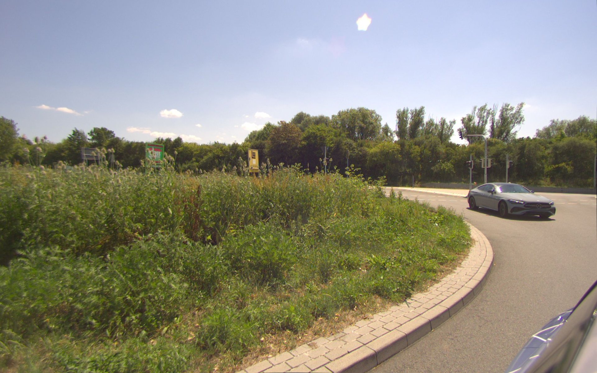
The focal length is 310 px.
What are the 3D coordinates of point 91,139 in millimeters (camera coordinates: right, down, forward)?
(-46812, -9763, 71290)

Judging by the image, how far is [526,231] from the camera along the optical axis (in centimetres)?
988

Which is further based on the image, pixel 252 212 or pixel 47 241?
pixel 252 212

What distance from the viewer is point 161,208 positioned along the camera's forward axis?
15.9 feet

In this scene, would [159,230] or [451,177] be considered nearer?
[159,230]

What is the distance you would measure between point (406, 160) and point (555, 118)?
35.3m

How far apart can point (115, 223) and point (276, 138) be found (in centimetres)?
5112

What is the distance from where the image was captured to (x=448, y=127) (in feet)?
195

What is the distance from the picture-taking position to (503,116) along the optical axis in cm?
5531

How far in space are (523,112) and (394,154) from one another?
27417 millimetres

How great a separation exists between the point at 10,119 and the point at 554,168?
72928mm

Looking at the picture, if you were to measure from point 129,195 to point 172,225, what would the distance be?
0.77 metres

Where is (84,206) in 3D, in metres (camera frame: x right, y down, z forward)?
(-3.05, 0.32, 4.47)

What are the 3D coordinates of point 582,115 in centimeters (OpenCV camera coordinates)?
(5327, -1197, 5699)

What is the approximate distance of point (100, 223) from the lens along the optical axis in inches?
169

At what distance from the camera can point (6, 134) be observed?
35248mm

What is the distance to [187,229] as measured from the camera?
5334mm

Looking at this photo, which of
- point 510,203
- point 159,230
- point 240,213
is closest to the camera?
point 159,230

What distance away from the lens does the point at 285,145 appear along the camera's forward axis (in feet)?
182

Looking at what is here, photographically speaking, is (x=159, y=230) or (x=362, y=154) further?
(x=362, y=154)

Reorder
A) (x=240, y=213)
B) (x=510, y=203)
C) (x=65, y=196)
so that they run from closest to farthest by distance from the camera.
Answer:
(x=65, y=196) < (x=240, y=213) < (x=510, y=203)

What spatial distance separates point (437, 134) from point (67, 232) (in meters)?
63.4

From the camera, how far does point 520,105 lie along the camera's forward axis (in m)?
55.8
